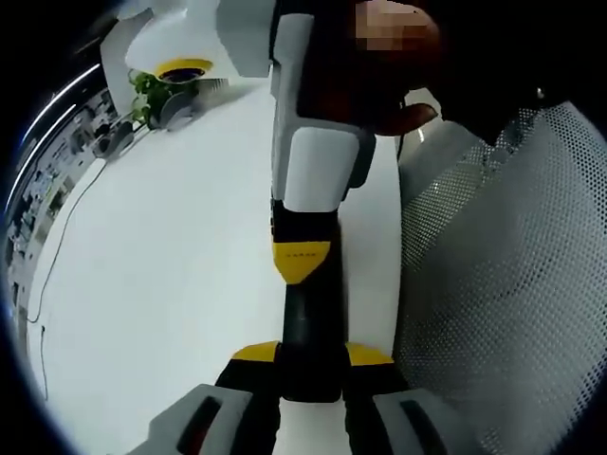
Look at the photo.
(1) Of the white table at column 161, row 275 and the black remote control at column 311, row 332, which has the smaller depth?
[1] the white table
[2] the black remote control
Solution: [2] the black remote control
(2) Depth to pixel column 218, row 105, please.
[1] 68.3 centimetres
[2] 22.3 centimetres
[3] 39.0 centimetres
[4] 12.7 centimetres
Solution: [3] 39.0 centimetres
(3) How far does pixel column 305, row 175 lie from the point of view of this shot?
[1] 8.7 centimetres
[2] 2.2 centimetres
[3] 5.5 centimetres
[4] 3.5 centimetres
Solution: [3] 5.5 centimetres
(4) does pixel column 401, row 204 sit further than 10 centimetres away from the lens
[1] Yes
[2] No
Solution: [1] Yes
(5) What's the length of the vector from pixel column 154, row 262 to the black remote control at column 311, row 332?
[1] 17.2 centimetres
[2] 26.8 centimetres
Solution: [1] 17.2 centimetres
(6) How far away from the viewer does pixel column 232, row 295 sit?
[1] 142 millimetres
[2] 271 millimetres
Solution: [1] 142 millimetres
